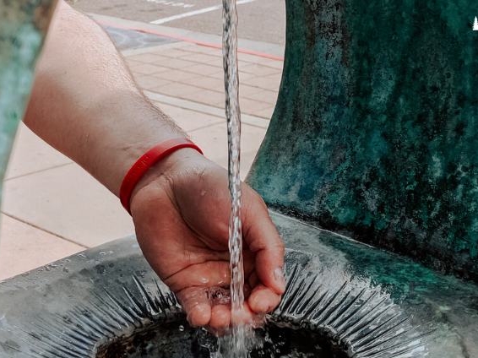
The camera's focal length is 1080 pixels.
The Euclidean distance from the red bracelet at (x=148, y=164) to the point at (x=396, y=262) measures 20.9 cm.
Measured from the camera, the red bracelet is 82.3 cm away.
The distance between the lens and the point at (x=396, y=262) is 85.7 cm.
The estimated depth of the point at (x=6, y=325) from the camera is 76.6 cm.
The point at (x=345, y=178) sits 89.5 cm from the camera.
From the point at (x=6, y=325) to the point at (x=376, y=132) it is 32.6 cm.
